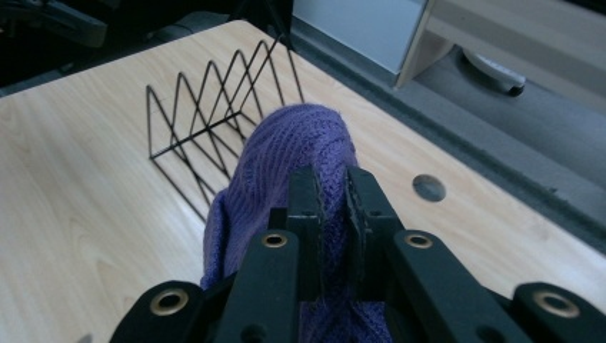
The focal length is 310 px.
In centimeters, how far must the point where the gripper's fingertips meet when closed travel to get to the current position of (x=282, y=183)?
2.3

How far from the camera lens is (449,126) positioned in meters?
1.403

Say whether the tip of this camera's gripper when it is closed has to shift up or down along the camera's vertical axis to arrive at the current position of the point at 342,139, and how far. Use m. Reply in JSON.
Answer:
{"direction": "up", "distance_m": 0.022}

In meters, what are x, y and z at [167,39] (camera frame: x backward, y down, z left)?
(-1.670, -0.722, 0.725)

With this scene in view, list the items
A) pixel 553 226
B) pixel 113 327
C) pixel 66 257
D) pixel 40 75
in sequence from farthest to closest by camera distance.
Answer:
pixel 40 75
pixel 553 226
pixel 66 257
pixel 113 327

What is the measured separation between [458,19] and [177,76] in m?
1.143

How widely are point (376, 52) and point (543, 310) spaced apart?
1.638m

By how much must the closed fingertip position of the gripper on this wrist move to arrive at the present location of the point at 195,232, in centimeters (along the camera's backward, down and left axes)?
(-26.1, 6.4, 13.8)

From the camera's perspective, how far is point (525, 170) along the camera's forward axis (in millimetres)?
1274

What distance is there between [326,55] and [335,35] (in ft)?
0.363

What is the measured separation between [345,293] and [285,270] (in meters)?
0.040

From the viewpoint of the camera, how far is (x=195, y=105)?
0.509 m

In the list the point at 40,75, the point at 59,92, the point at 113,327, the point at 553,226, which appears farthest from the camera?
the point at 40,75

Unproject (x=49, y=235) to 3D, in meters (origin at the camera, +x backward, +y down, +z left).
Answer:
(-0.352, 0.072, 0.289)

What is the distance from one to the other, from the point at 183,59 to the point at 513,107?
159.3cm

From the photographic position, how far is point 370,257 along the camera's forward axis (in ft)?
0.257

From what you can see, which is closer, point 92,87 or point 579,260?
point 579,260

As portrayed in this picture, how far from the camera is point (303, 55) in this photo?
1.702 m

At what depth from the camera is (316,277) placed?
8.0 cm

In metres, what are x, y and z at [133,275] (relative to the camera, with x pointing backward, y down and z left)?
(-0.335, 0.112, 0.183)

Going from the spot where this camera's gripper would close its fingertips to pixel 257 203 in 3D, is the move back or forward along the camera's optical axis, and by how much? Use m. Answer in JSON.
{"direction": "forward", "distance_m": 0.036}

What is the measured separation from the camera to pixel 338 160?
113 mm

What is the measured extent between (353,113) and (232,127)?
0.206m

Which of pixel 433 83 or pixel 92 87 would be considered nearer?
pixel 92 87

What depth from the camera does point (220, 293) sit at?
0.066 metres

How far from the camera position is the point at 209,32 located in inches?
25.64

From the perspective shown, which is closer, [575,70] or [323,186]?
[323,186]
